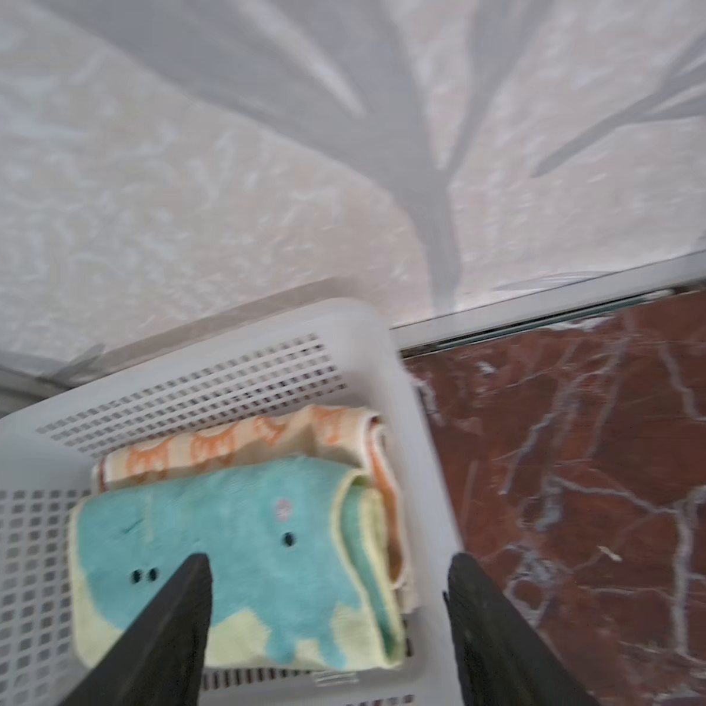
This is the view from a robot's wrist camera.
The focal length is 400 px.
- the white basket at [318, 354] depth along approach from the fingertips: 0.20m
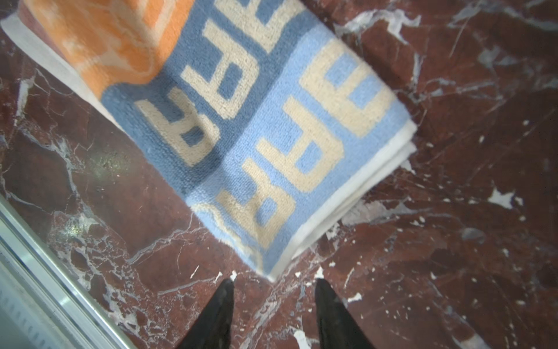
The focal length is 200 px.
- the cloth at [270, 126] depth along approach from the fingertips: 0.05m
